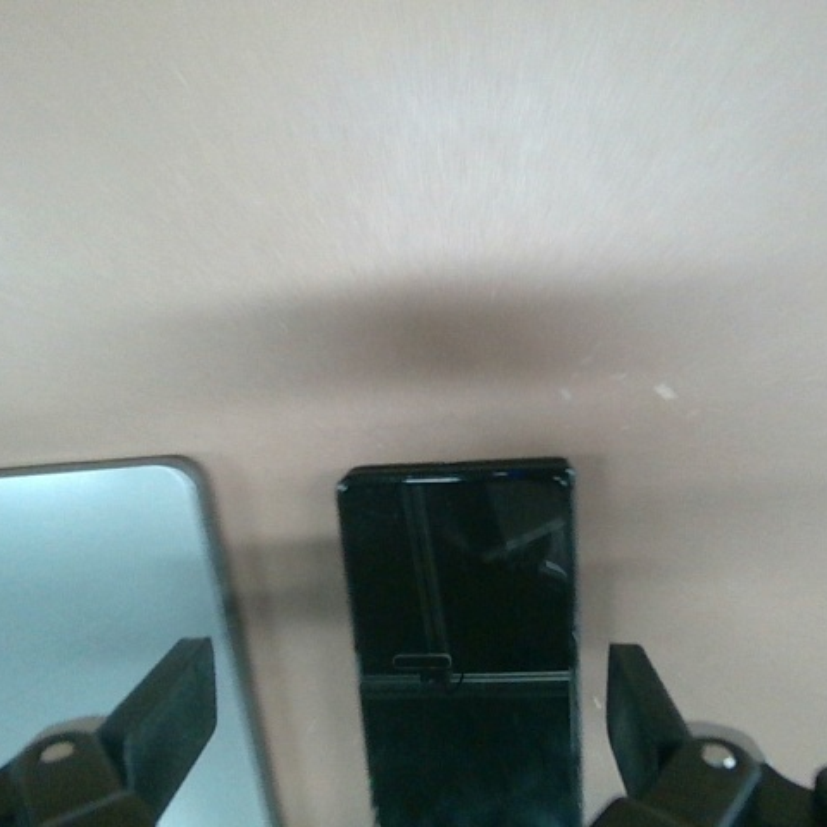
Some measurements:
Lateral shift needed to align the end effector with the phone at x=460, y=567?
right by 0.011m
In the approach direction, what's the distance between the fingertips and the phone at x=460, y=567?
0.035m
